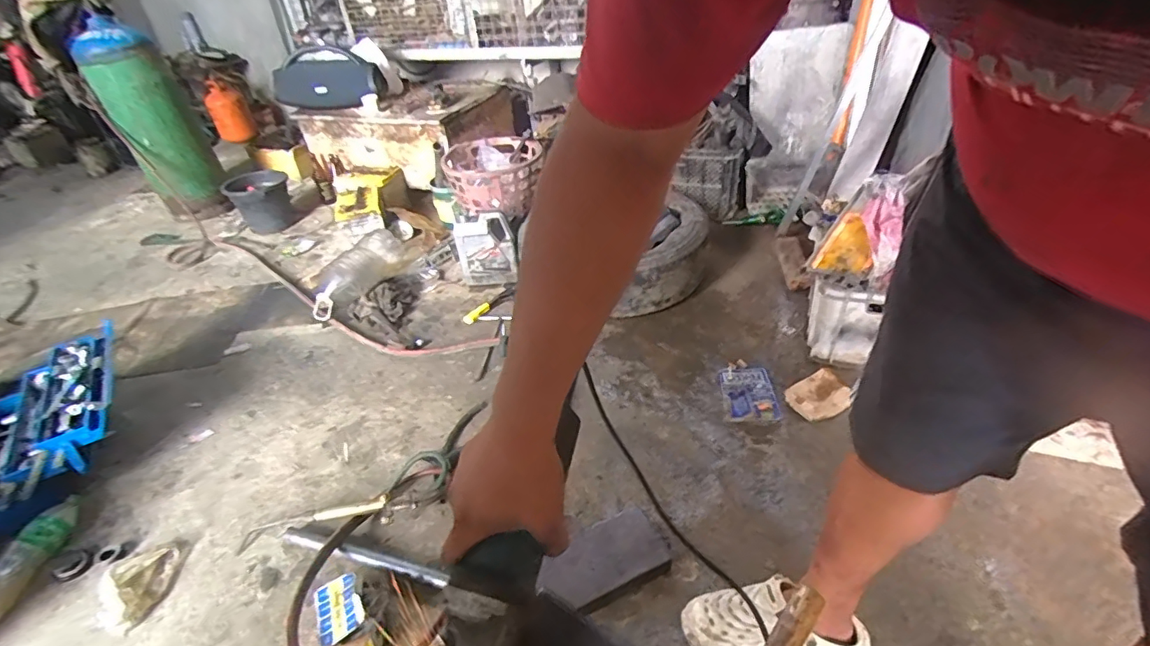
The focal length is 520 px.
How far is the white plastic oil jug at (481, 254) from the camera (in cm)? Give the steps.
Endpoints: (485, 212), (485, 286)
Physical size ~ 26.1 cm
Size in pixels = 286 - 212 = 74 px
Depth = focal length * physical size / size in pixels = 520 * 26.1 / 74 = 183.4 cm
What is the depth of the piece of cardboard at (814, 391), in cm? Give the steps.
Endpoints: (794, 411), (844, 382)
Physical size ~ 14.6 cm
Size in pixels = sqrt((844 - 794)**2 + (411 - 382)**2) = 58 px
Depth = focal length * physical size / size in pixels = 520 * 14.6 / 58 = 130.9 cm
